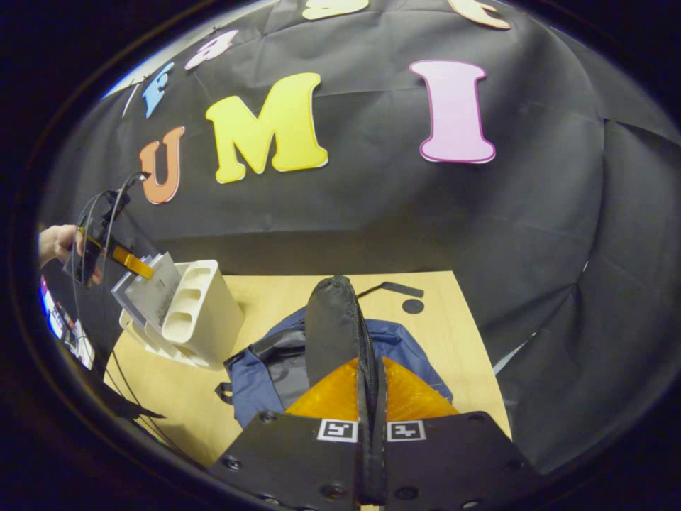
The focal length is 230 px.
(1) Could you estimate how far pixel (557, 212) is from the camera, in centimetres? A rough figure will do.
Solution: 42cm
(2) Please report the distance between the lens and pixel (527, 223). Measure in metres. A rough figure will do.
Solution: 0.47m
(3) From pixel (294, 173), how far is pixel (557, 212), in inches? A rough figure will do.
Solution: 28in
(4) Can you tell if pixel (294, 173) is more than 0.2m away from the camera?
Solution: Yes
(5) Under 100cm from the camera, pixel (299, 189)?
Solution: Yes
